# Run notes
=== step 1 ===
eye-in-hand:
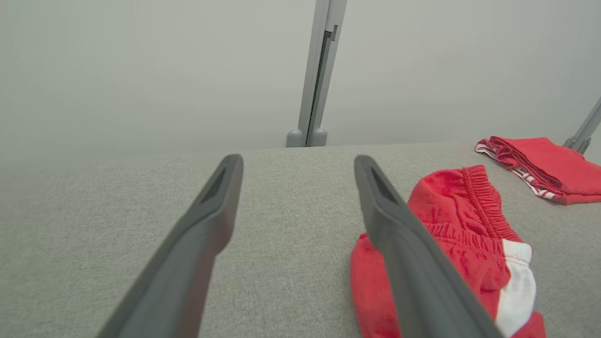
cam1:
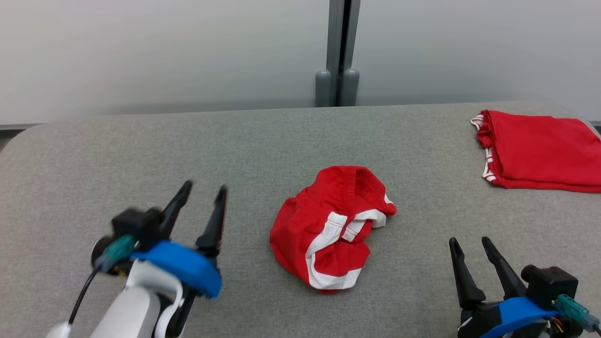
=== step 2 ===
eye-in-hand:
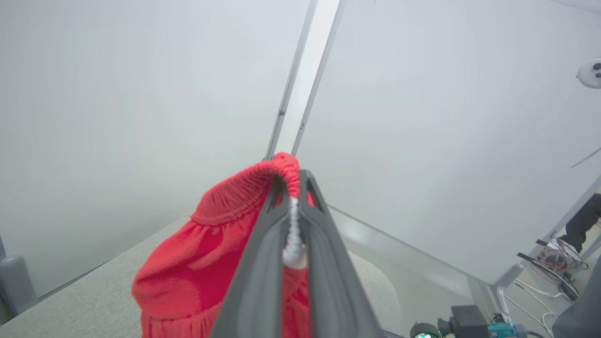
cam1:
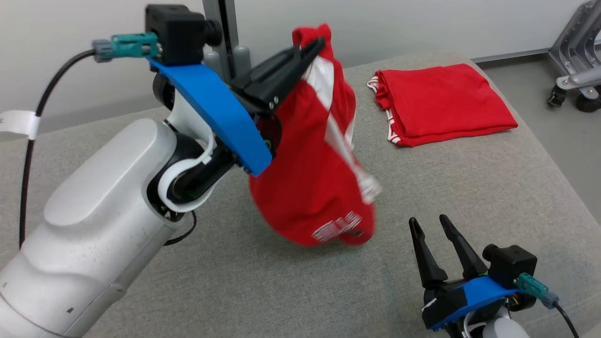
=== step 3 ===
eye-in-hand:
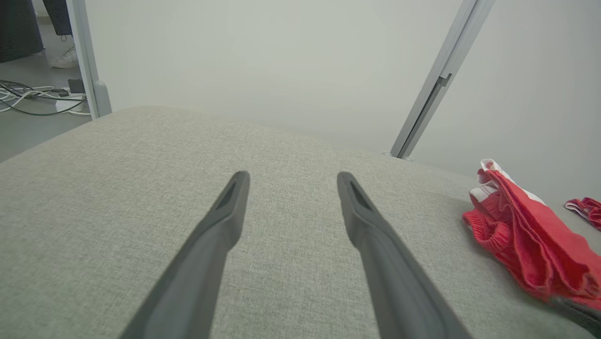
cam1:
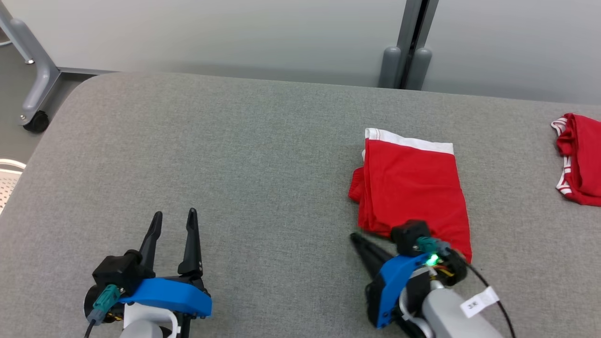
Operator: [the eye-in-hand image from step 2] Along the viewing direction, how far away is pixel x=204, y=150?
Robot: 78.3 centimetres
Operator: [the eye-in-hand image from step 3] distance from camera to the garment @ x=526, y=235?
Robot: 21.1 centimetres
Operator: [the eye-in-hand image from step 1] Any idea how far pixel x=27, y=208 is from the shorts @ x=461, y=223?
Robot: 40.5 centimetres
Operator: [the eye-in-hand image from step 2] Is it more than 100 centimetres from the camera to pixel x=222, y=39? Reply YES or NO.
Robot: NO
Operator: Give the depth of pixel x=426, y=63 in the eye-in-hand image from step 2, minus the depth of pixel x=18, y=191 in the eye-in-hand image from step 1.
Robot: 40.7 centimetres
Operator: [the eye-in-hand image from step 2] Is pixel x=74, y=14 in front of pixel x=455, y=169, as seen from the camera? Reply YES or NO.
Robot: YES
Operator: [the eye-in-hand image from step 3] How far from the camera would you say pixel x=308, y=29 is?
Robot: 58.5 centimetres
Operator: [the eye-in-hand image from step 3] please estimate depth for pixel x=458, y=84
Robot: 60.5 centimetres
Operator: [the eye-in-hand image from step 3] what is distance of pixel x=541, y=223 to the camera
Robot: 20.7 centimetres
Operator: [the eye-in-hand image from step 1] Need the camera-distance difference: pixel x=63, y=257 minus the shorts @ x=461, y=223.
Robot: 4.1 centimetres
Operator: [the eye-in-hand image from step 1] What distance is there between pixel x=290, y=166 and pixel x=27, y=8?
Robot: 53.4 centimetres
